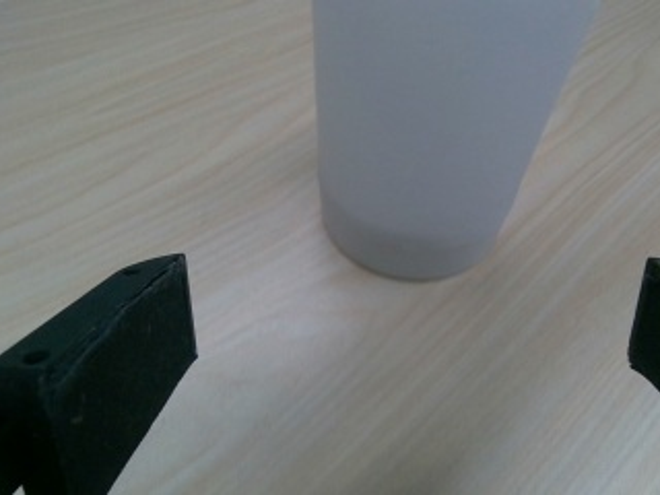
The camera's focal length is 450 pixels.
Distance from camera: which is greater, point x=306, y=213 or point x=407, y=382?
I think point x=306, y=213.
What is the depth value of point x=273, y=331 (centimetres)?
It's about 17.5 cm away.
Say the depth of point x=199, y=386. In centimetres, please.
That's 16.3 cm.
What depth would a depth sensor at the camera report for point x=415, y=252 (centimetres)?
Estimated at 17.3 cm.
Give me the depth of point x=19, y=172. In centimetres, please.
Maybe 23.1 cm.
